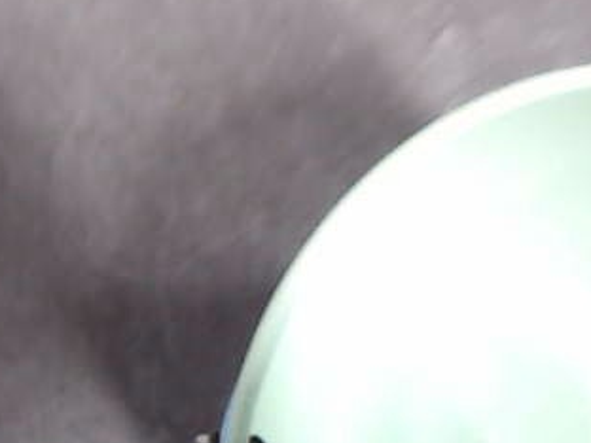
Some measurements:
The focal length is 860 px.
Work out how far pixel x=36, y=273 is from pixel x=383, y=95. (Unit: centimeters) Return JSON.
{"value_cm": 14.1}

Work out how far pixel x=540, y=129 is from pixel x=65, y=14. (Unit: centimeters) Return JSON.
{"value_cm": 19.1}

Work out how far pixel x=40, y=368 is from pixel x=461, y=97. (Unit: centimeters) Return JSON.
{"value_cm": 18.2}

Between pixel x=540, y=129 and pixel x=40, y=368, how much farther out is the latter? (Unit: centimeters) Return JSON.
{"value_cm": 9.0}

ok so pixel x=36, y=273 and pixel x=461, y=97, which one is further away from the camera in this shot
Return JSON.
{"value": "pixel x=461, y=97"}

